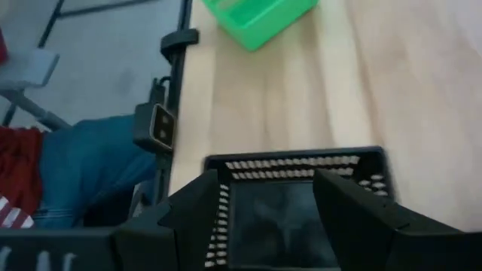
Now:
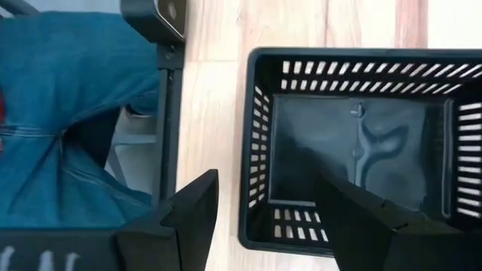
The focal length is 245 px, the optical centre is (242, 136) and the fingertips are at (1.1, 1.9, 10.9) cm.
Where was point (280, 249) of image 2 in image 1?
out of view
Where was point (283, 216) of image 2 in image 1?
out of view
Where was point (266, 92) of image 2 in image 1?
[224, 182]
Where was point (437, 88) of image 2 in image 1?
[340, 172]
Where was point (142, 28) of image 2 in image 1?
[143, 145]
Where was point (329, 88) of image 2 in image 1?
[268, 176]
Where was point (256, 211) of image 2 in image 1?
[214, 270]
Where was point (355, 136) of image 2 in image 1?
[289, 209]
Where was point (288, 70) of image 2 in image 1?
[233, 167]
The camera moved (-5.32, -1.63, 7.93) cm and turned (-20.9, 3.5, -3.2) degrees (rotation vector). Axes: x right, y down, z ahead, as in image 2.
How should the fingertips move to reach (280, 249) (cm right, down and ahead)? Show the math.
Same point in image 1: out of view, so can't triangulate
Depth by eye ≈ 14.2 cm
Right of the camera = (x − centre x) × depth / focal length = (280 − 242) × 14.2 / 245 = 2.2 cm
Down from the camera = (y − centre y) × depth / focal length = (249 − 136) × 14.2 / 245 = 6.5 cm
Offset = (right, down, depth) − fingertips = (2.2, 6.5, 14.2) − (1.1, 1.9, 10.9) = (1.1, 4.6, 3.3) cm
Between the fingers? no
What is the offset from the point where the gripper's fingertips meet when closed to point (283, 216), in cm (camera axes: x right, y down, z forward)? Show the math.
Same point in image 1: out of view, so can't triangulate
Depth by eye ≈ 17.8 cm
Right of the camera = (x − centre x) × depth / focal length = (283 − 242) × 17.8 / 245 = 3.0 cm
Down from the camera = (y − centre y) × depth / focal length = (216 − 136) × 17.8 / 245 = 5.8 cm
Offset = (right, down, depth) − fingertips = (3.0, 5.8, 17.8) − (1.1, 1.9, 10.9) = (1.9, 3.9, 6.9) cm
Between the fingers? no
